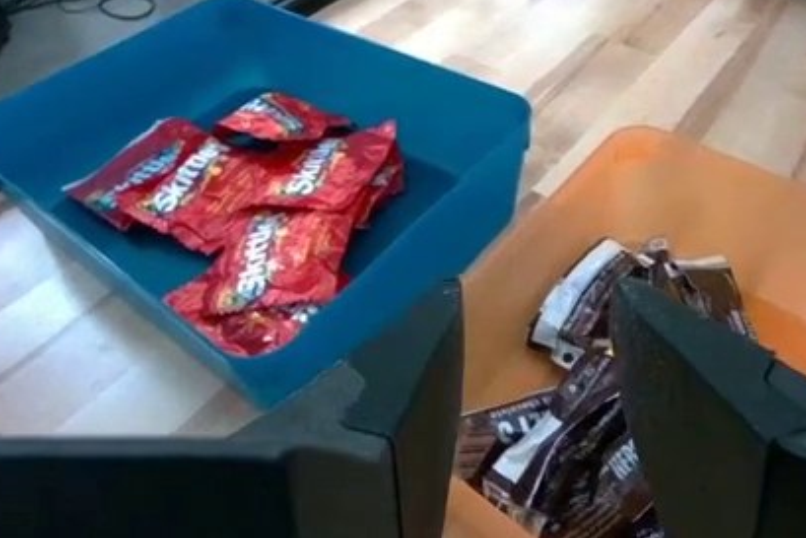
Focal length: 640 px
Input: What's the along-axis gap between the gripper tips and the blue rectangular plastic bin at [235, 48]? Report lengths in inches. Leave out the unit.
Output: 13.9
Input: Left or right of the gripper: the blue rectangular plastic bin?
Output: left
